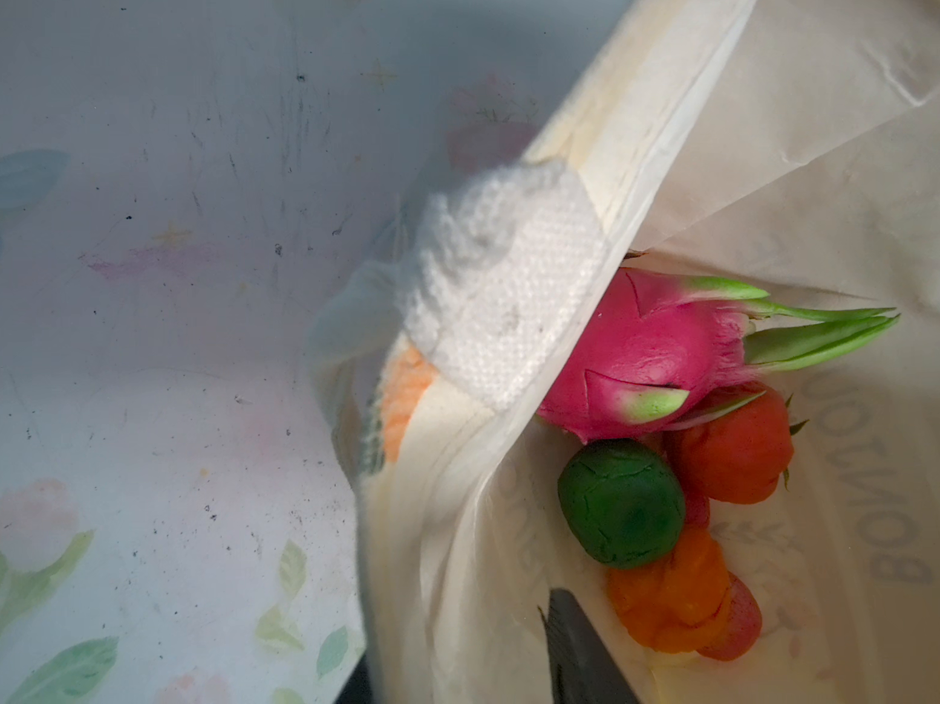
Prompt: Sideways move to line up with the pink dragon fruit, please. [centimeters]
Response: 7.9 to the right

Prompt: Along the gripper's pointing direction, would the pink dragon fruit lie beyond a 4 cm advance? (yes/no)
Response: yes

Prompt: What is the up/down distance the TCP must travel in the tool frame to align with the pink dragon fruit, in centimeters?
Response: 2.1 up

